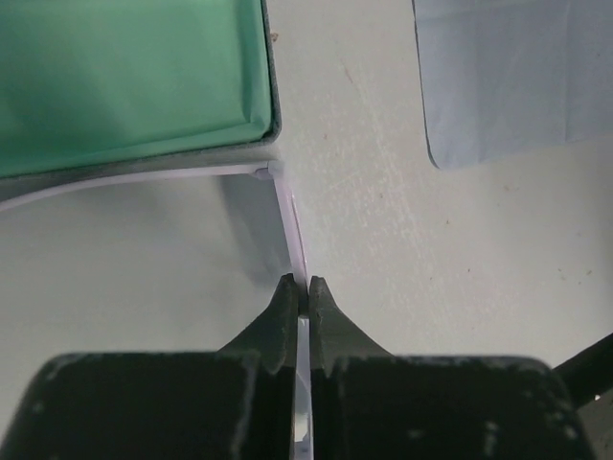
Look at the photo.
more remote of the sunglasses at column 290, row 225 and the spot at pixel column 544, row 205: the spot at pixel column 544, row 205
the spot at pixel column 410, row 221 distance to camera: 0.193 meters
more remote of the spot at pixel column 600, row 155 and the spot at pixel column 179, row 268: the spot at pixel column 600, row 155
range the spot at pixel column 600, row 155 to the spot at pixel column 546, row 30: 0.081 meters
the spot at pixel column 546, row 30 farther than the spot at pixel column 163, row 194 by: 0.030 meters
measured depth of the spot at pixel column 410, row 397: 0.032 meters
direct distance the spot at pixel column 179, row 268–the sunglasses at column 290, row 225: 0.054 meters
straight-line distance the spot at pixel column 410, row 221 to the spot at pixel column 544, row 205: 0.087 meters
